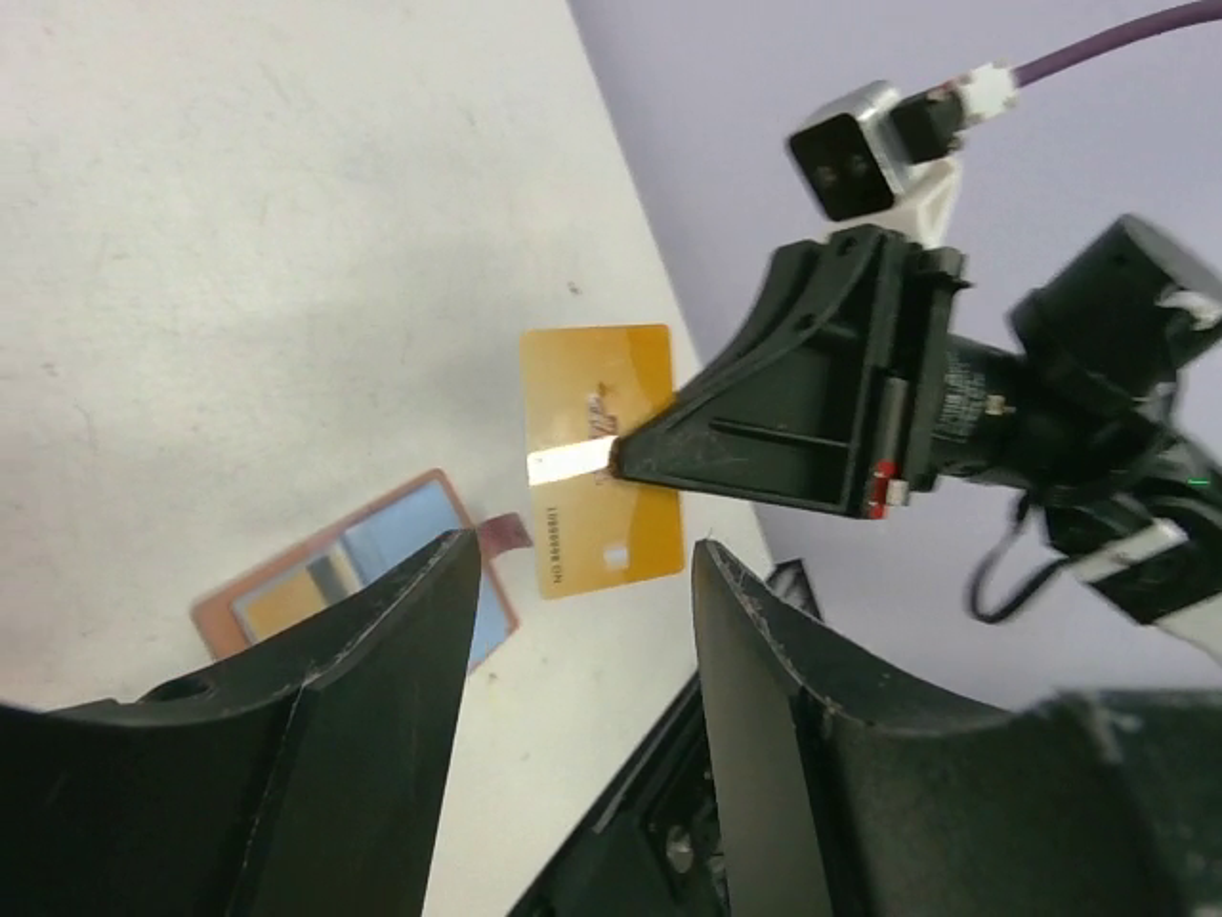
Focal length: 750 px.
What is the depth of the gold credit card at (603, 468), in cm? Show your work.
Real size ~ 8.4 cm
Edges: (594, 328), (611, 588)
Size in the image = sqrt((611 - 594)**2 + (588 - 328)**2) = 261 px
Distance from the camera = focal length * real size / size in the image = 750 * 8.4 / 261 = 24.1 cm
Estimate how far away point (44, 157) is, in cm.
29.3
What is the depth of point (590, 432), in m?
0.239
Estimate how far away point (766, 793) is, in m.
0.078
